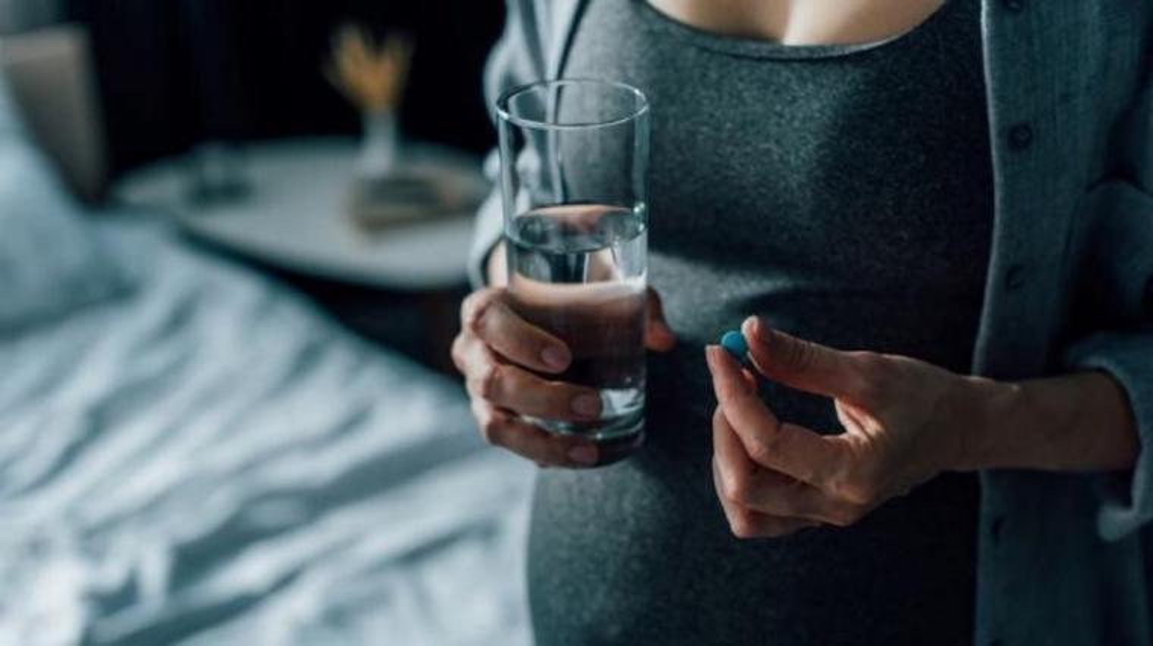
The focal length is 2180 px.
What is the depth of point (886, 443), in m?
0.786
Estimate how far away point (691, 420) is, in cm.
89.1
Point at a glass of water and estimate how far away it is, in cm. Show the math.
Position in the image: (581, 240)
Endpoints: (560, 79), (609, 461)
Apparent span = √((609 − 560)² + (461 − 79)²) = 385 px
True span ≈ 15.0 cm
Depth = focal length × true span / apparent span = 2180 × 15.0 / 385 = 84.9 cm
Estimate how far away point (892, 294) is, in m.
0.854
